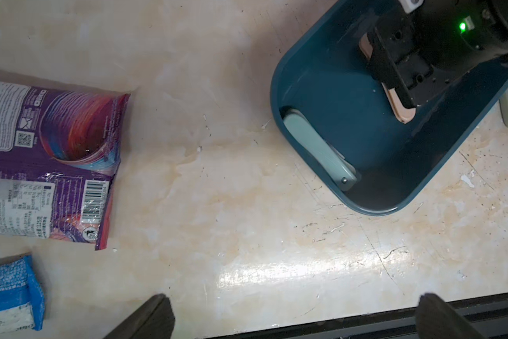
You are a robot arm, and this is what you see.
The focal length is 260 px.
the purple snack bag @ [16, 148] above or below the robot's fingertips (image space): Above
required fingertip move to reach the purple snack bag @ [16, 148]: Left by 22.5 centimeters, up by 0.3 centimeters, forward by 13.5 centimeters
